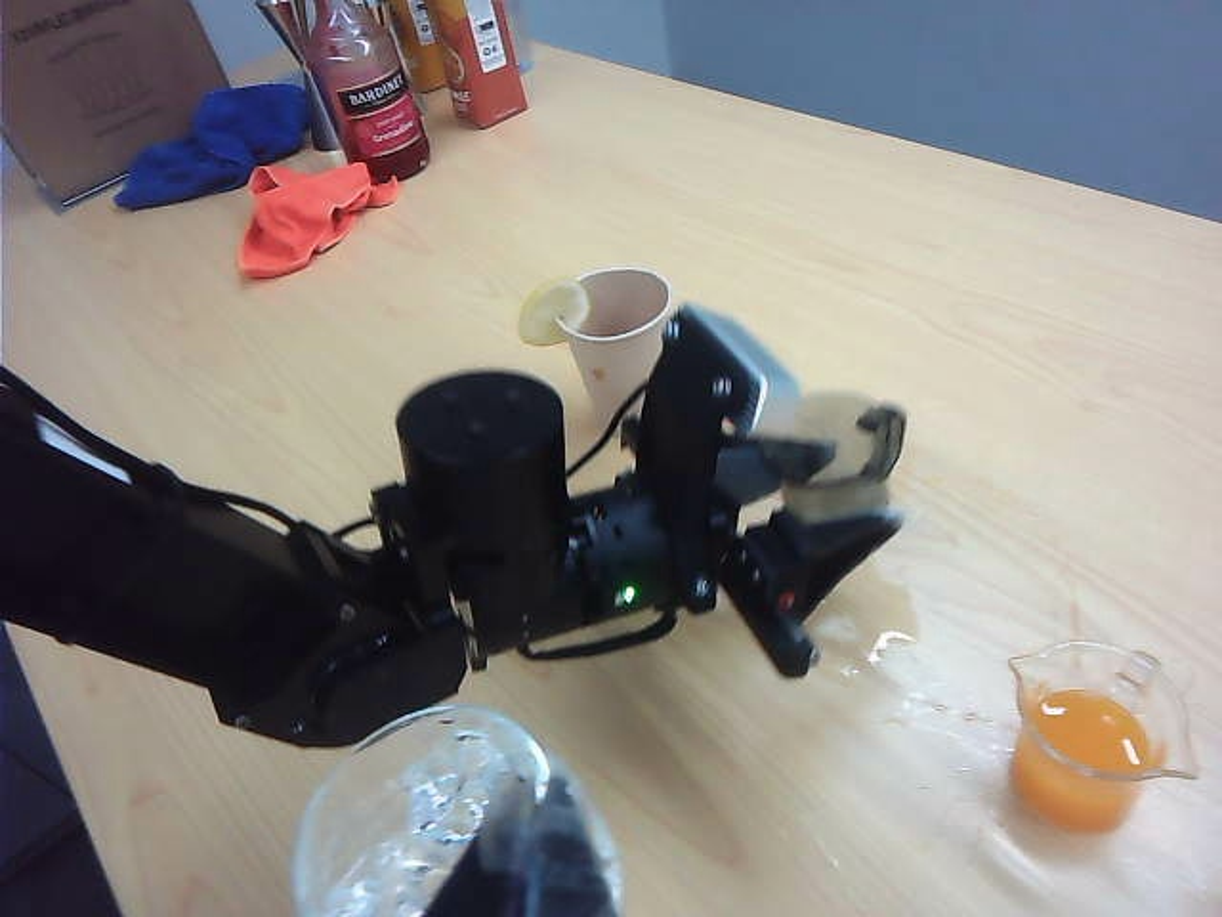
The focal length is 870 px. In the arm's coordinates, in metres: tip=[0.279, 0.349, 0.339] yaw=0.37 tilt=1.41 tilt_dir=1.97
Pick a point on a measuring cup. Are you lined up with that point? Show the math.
Measuring cup: pixel (1121, 688)
Where the gripper would land if lowered vertically: below the picture
Gap right in the picture ≈ 0.175 m
Gap up in the picture ≈ 0.166 m
Picture right, in the arm's axes = (cos(yaw), sin(yaw)) = (cos(0.37), sin(0.37)) = (0.932, 0.362)
Picture up, in the arm's axes = (-sin(yaw), cos(yaw)) = (-0.362, 0.932)
Move = gap right × picture right + gap up × picture up = 0.175 × (0.932, 0.362) + 0.166 × (-0.362, 0.932) = (0.103, 0.218) m
Goal = tip + move = (0.279, 0.349) + (0.103, 0.218) = (0.382, 0.567) m
Distance to move = √(0.103² + 0.218²) = 0.241 m
Lined up (within 0.02 m)? 0.241 ≥ 0.02, so no
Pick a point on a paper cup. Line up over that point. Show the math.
Paper cup: pixel (617, 342)
Where the gripper would land if lowered vertically: below the picture
Gap right in the picture ≈ -0.031 m
Gap up in the picture ≈ 0.381 m
Picture right, in the arm's axes = (cos(yaw), sin(yaw)) = (cos(0.37), sin(0.37)) = (0.932, 0.362)
Picture up, in the arm's axes = (-sin(yaw), cos(yaw)) = (-0.362, 0.932)
Move = gap right × picture right + gap up × picture up = -0.031 × (0.932, 0.362) + 0.381 × (-0.362, 0.932) = (-0.167, 0.344) m
Goal = tip + move = (0.279, 0.349) + (-0.167, 0.344) = (0.112, 0.693) m
Distance to move = √((-0.167)² + 0.344²) = 0.382 m
Lined up before moving (within 0.02 m)? 0.382 ≥ 0.02, so no
